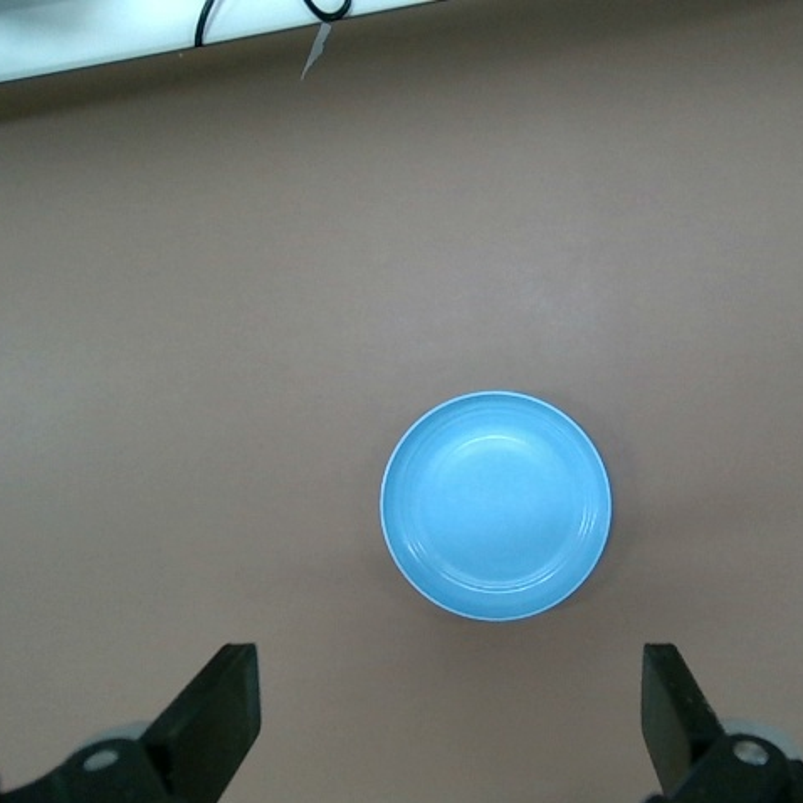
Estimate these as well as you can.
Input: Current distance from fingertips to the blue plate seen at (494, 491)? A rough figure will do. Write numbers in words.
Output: Forty-one centimetres
